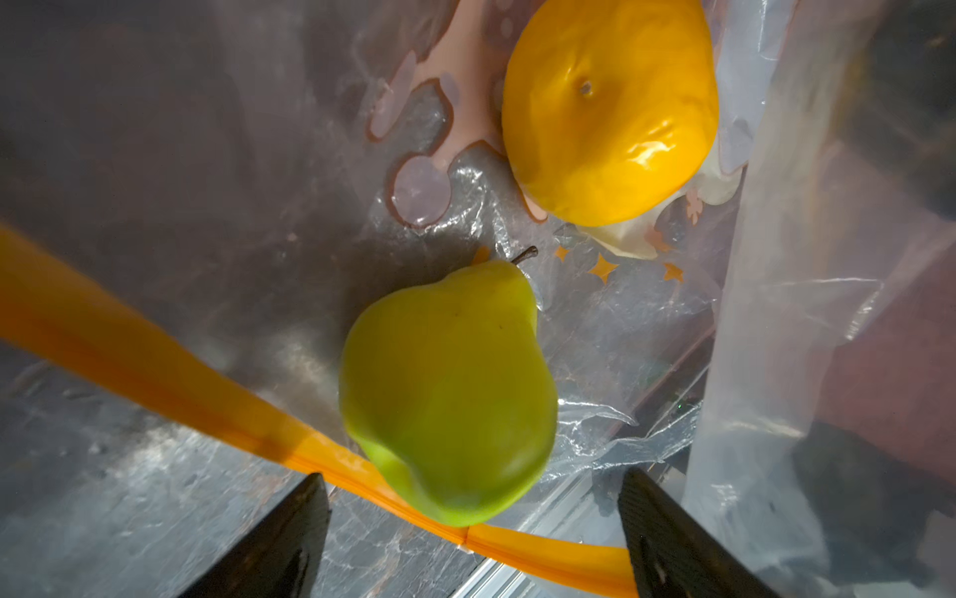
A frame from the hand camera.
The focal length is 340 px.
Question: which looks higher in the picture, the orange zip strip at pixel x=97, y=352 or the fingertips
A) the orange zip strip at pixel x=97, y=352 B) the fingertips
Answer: A

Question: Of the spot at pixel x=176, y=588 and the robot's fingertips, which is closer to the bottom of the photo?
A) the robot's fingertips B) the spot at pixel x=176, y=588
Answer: B

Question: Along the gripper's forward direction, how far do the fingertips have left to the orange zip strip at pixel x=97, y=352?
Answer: 0.4 inches.

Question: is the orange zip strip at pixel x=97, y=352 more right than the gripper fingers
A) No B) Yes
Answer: A

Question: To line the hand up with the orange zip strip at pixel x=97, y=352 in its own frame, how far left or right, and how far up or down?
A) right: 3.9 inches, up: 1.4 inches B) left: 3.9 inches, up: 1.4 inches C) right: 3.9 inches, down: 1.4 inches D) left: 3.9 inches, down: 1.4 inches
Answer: B

